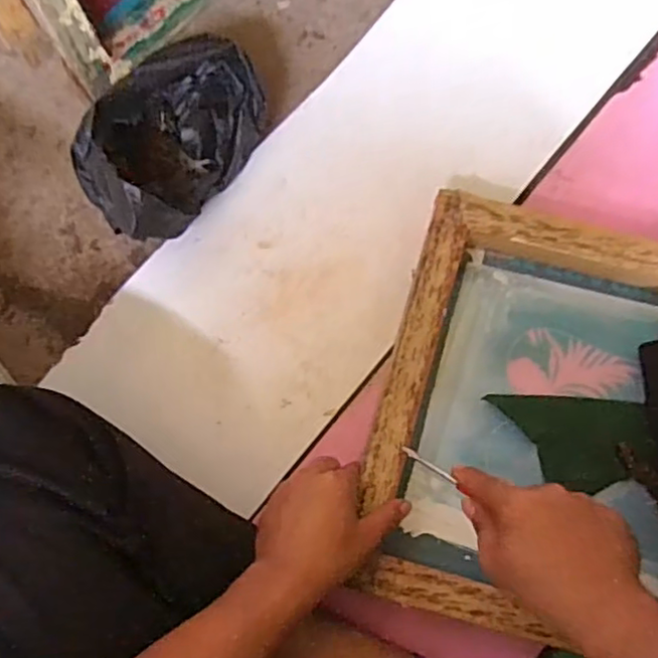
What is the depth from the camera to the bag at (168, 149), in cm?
61.1
